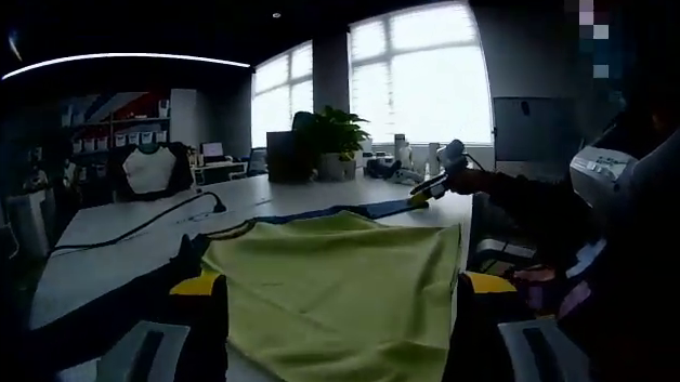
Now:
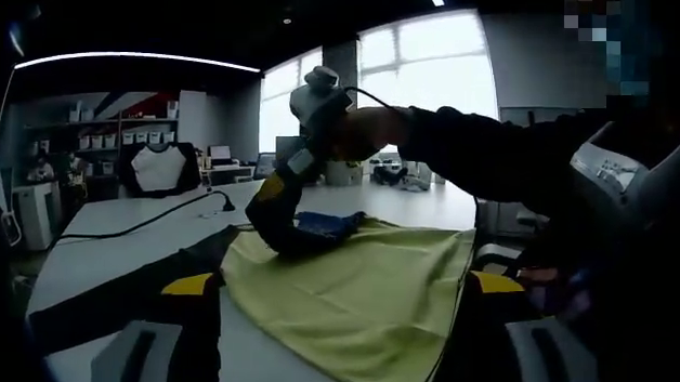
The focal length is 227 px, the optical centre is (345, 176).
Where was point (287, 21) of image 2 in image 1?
[276, 15]
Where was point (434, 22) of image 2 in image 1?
[426, 13]
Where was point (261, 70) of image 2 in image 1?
[251, 65]
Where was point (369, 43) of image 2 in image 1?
[360, 35]
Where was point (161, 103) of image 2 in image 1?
[153, 102]
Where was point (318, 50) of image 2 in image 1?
[309, 43]
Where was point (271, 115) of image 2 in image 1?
[262, 110]
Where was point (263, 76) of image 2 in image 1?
[254, 71]
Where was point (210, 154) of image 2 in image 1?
[202, 151]
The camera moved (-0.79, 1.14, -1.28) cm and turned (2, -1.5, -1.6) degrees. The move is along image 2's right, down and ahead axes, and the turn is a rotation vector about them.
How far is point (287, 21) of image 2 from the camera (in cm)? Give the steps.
In image 1: (276, 15)
Lens distortion: too large to triangulate
Depth ~ 225.3 cm
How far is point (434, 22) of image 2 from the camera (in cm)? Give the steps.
In image 1: (426, 13)
Lens distortion: too large to triangulate
Depth ~ 216.4 cm
